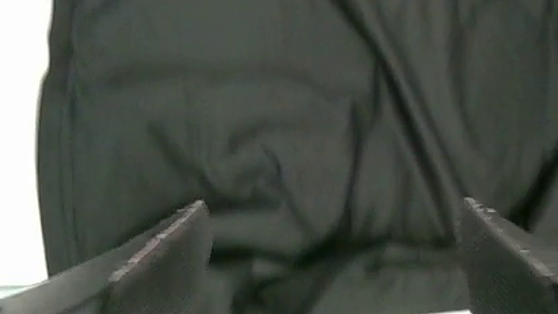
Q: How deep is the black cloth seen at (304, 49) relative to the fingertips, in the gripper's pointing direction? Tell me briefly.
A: Approximately 0.194 m.
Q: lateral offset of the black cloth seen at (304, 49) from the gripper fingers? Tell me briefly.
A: 0.020 m left to line up with the black cloth seen at (304, 49).
